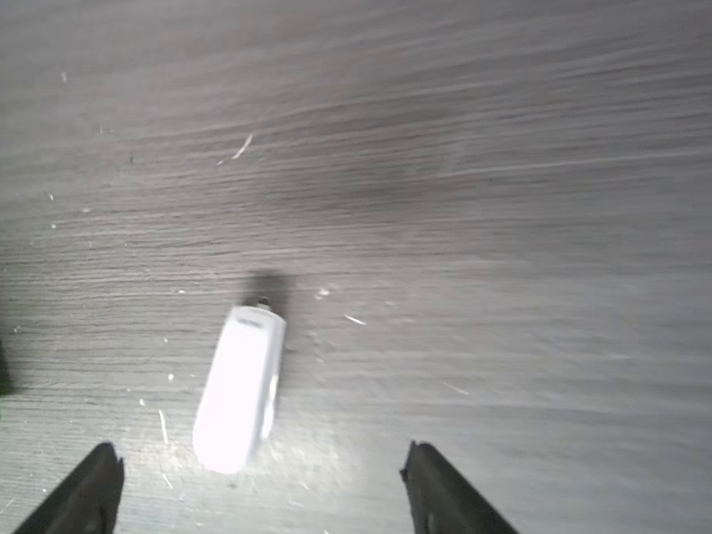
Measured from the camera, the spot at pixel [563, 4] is 163 millimeters away.
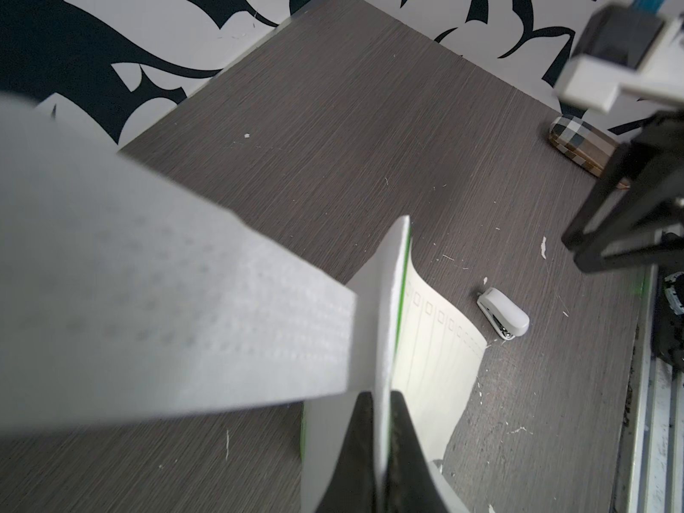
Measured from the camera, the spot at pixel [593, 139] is 419 millimeters away.
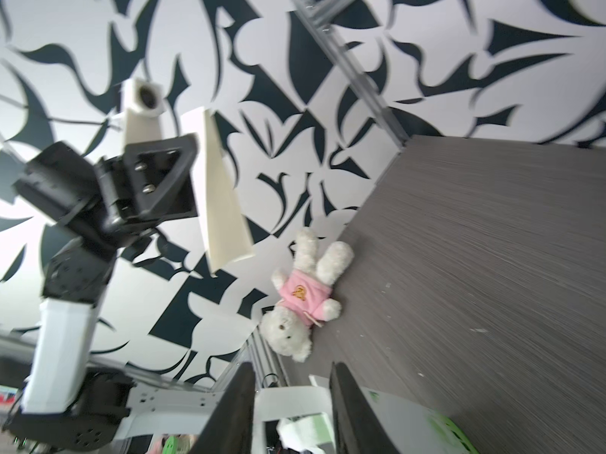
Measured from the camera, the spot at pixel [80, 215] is 291 millimeters away.
